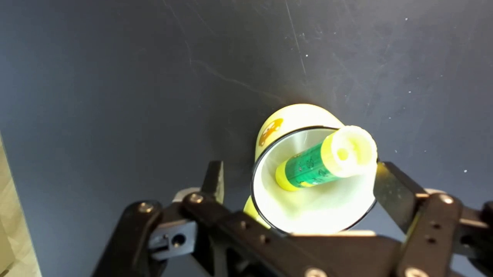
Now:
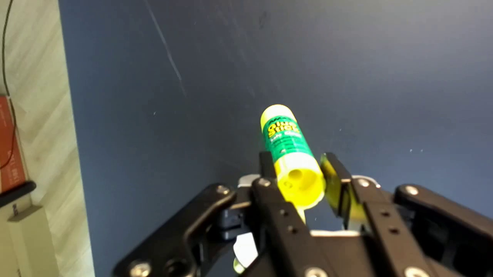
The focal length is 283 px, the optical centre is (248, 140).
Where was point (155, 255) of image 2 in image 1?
on the gripper
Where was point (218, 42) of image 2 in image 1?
out of view
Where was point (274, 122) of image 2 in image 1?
moved
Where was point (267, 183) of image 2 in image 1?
on the gripper
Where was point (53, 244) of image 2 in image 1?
[4, 227]
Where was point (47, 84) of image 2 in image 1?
out of view
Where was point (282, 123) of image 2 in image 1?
moved
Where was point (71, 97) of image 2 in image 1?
out of view
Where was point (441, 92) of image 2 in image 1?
out of view
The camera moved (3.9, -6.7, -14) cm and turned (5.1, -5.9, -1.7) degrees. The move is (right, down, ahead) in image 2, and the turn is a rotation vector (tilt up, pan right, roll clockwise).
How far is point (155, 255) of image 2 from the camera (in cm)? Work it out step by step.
Match in image 1: it moves with the camera, so can't triangulate
Depth ~ 8.4 cm
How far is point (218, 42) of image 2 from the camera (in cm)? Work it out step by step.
Match in image 1: out of view, so can't triangulate
Depth ~ 37.3 cm
